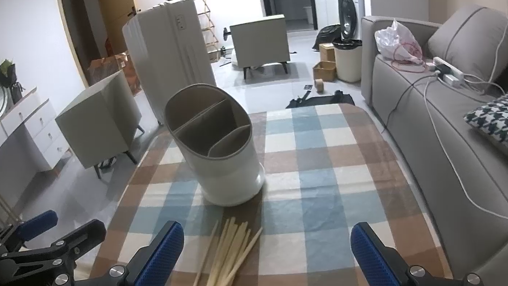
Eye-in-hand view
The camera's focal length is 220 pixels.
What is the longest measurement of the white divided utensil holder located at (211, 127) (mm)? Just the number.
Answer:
203
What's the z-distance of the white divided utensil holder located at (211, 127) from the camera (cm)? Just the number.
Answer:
32.9
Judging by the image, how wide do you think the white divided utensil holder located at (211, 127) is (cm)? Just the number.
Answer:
10.8
